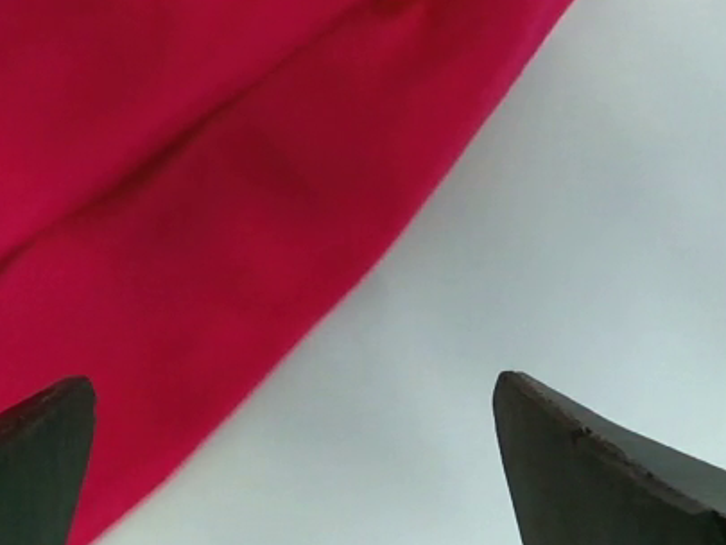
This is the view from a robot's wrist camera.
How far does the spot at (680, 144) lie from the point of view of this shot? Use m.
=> 0.200 m
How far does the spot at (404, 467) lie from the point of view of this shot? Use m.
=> 0.222 m
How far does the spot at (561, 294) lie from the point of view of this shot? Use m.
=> 0.209 m
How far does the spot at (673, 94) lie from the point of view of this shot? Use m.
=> 0.198 m
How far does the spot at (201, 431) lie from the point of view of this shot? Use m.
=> 0.223 m
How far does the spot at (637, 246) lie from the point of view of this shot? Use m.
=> 0.205 m
